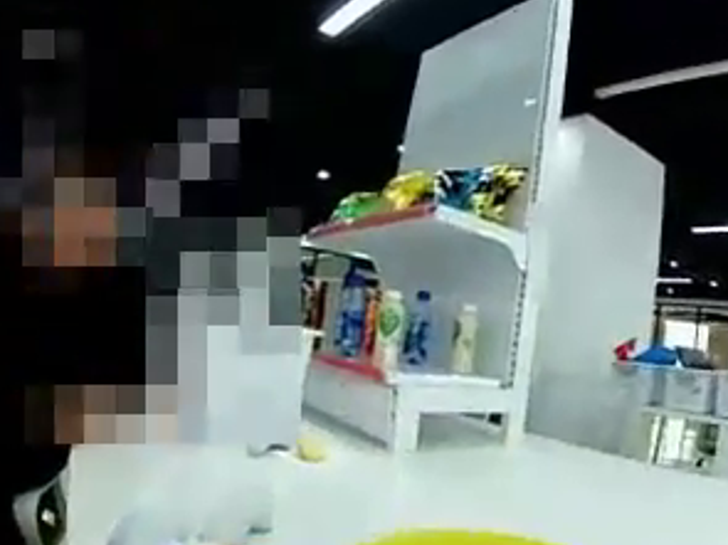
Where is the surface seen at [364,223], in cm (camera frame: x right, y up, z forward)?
(-0.2, 13.4, 142.0)

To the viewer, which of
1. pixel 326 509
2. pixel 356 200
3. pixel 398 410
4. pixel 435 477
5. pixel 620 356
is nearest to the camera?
pixel 326 509

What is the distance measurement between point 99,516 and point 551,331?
8.475 feet

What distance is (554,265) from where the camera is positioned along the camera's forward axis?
279.9cm

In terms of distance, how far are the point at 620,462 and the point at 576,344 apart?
180.1 centimetres

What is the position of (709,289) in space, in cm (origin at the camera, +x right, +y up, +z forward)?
(364.5, -11.9, 468.7)

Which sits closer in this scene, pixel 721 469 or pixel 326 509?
pixel 326 509

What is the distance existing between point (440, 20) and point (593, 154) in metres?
1.289

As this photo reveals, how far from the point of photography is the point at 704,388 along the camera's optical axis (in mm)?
2168

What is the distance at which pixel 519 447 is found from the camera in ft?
3.874

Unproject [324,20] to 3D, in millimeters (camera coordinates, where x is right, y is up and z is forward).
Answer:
(-281, 1345, 2590)

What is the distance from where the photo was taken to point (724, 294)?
4.585m

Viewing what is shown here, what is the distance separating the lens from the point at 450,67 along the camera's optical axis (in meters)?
1.761

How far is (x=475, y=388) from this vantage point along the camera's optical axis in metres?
1.174

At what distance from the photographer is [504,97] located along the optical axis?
1468mm

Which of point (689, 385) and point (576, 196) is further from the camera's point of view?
point (576, 196)

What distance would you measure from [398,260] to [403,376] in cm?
55.4

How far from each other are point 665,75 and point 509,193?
213.4 centimetres

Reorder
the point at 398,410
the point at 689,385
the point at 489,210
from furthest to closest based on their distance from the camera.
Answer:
the point at 689,385
the point at 489,210
the point at 398,410

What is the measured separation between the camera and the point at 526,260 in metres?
1.258

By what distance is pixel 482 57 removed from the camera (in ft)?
5.290

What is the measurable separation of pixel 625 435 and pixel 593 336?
24.82 inches

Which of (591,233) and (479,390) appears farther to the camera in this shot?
(591,233)
